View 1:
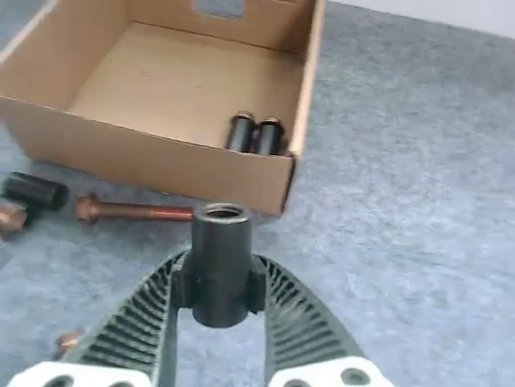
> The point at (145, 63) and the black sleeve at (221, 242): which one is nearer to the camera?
The black sleeve at (221, 242)
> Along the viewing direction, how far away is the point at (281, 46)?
13.4 inches
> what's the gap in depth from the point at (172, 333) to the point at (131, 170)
5.3 inches
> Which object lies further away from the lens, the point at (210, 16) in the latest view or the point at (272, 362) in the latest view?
The point at (210, 16) in the latest view
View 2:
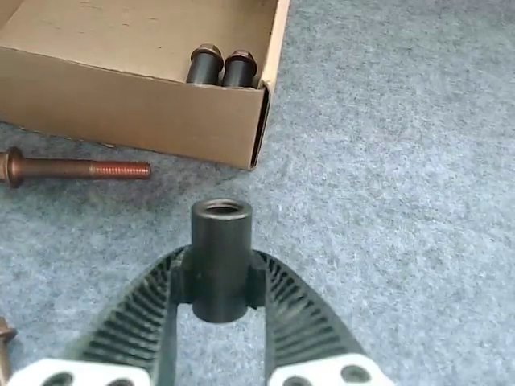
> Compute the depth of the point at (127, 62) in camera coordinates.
9.2 inches
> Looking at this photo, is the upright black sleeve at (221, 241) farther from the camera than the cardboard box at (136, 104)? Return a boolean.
False
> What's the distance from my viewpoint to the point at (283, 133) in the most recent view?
8.6 inches
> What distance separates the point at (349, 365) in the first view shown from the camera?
3.0 inches
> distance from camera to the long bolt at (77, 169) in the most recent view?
7.2 inches
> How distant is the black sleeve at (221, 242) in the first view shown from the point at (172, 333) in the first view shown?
1.1 inches
